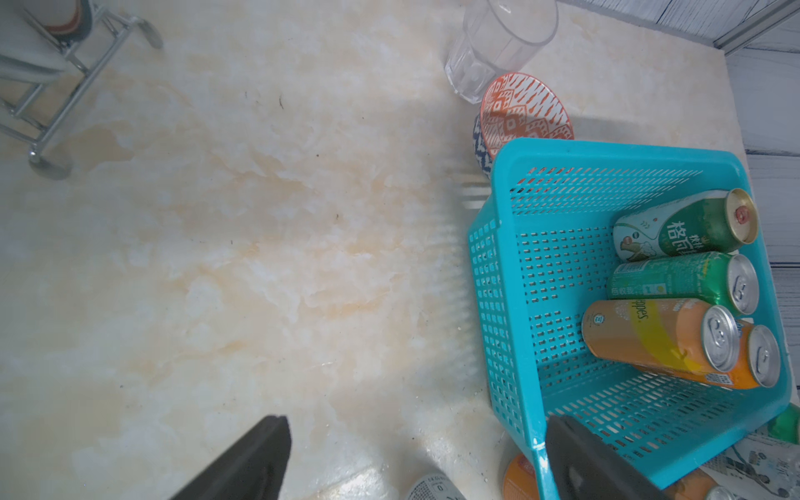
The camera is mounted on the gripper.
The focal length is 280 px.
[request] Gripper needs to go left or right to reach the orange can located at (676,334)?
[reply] Right.
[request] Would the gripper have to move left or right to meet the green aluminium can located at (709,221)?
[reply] Right.
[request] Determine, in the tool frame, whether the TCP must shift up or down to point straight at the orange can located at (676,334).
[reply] Down.
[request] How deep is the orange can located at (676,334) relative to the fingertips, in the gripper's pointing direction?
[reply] 127 mm.
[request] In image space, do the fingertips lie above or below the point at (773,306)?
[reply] Below.
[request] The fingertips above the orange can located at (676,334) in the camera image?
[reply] No.
